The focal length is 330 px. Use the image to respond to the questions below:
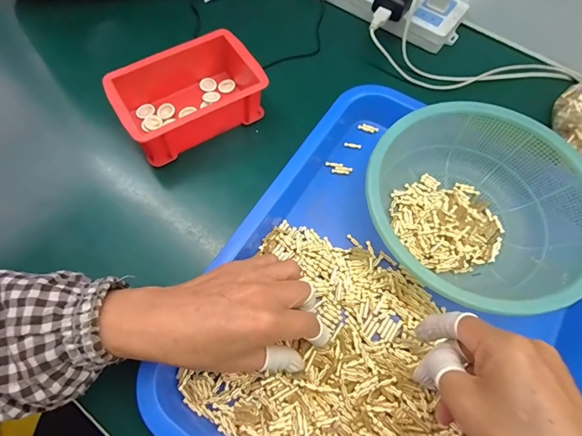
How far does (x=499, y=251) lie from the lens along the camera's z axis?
333mm

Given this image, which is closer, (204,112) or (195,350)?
(195,350)

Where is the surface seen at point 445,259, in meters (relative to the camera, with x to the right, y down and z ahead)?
(0.140, 0.039, 0.322)

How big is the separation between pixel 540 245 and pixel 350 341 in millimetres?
198

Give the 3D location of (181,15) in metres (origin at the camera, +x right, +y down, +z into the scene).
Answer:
(-0.162, -0.298, 0.475)

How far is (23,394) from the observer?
7.97 inches

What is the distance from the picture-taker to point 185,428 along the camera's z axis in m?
0.241

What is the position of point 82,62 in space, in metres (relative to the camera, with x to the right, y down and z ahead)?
(-0.341, -0.254, 0.509)

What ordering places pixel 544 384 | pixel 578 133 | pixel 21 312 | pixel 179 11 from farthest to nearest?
pixel 179 11
pixel 578 133
pixel 21 312
pixel 544 384

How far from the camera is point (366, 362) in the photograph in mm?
279

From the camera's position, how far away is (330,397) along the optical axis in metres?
0.267

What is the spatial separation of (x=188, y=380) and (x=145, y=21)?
1.619ft

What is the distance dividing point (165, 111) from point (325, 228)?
22.6 centimetres

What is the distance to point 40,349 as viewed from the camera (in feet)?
0.654

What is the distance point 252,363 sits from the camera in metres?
0.234

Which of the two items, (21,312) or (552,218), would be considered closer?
(21,312)

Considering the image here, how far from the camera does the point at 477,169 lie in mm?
367

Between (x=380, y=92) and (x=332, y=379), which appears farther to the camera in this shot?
(x=380, y=92)

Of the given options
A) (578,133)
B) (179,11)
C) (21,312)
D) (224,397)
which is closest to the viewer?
(21,312)

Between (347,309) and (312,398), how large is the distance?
7.7cm

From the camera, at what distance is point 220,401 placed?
25.9 centimetres

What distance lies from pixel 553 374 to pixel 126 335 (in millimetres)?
240

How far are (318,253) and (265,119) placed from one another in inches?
6.93
